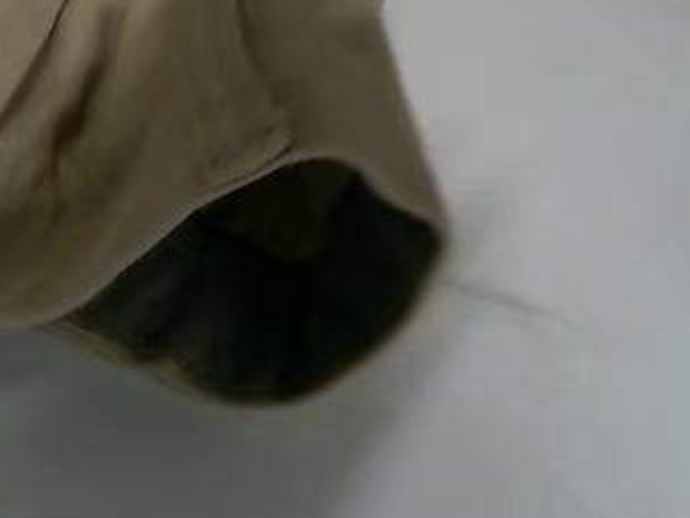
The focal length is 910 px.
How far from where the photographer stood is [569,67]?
15.41 inches

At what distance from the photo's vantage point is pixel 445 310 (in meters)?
0.245

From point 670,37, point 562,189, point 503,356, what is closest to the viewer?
point 503,356

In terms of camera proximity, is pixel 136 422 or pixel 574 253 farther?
pixel 574 253

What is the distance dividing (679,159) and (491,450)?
0.207m

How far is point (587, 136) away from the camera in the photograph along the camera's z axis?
1.156 ft

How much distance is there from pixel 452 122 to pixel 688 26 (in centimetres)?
27.0

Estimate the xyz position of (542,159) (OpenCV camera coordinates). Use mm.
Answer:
(69, -36, 325)

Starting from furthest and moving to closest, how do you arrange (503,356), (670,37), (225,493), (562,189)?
(670,37) > (562,189) > (503,356) > (225,493)

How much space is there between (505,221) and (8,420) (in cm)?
16.9

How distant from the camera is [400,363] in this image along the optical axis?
0.732 feet

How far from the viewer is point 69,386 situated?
17.8 cm

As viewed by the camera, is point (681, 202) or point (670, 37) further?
point (670, 37)

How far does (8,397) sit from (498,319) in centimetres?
13.3

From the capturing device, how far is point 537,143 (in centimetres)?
33.1

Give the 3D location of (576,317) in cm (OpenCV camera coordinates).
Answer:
(6.5, 1.6, 26.9)

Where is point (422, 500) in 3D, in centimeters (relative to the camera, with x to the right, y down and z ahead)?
(1.6, 5.0, 19.9)

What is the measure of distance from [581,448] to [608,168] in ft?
0.460

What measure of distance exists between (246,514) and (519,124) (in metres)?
0.203

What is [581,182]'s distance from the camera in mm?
325

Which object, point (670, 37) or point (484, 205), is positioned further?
point (670, 37)

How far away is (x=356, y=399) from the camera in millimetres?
209

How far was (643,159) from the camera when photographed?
362 mm
